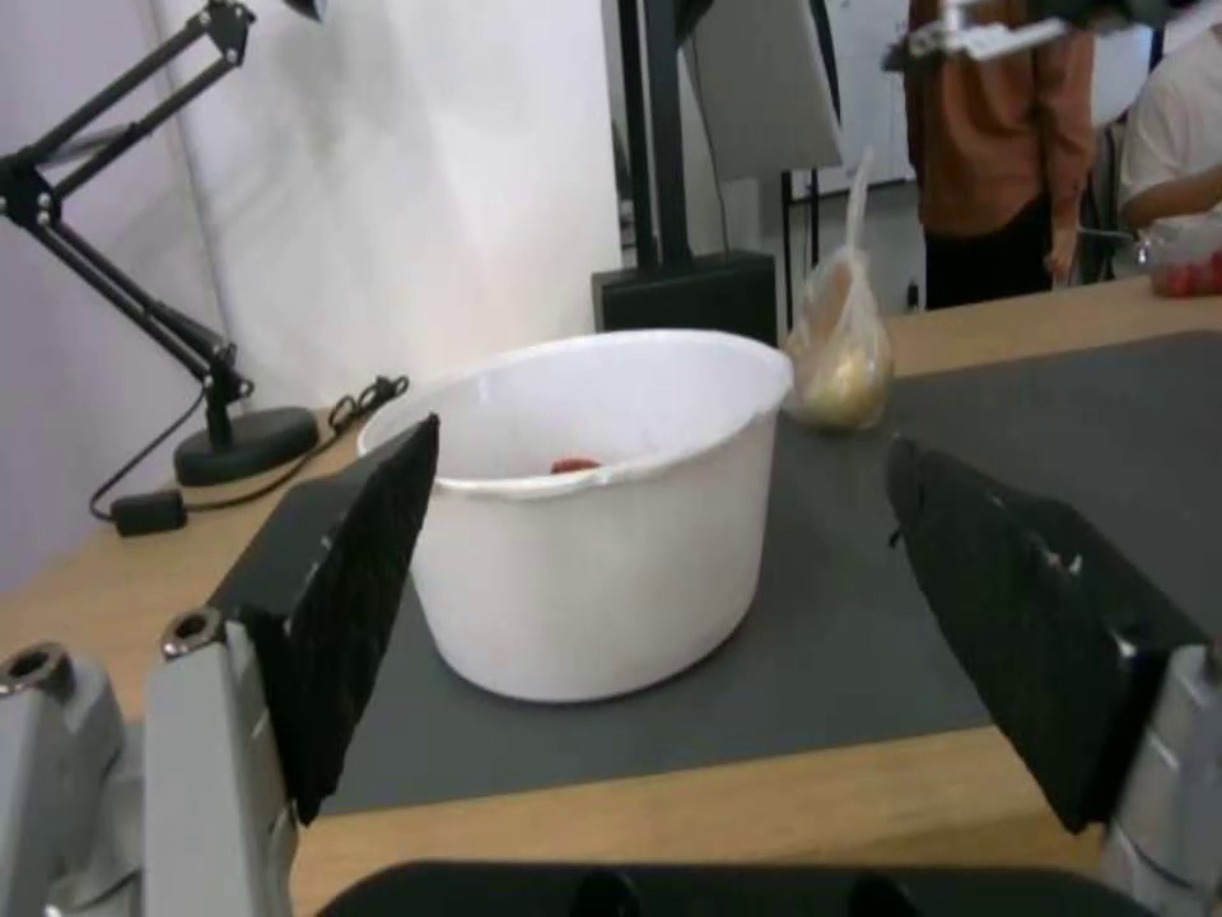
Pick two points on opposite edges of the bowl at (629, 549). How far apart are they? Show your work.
True span ≈ 21.6 cm
Edges: (550, 344), (677, 672)
Span in the image = √((677 - 550)² + (672 - 344)²) = 352 px
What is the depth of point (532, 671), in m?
0.28
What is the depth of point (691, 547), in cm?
26.9
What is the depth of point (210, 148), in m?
0.77
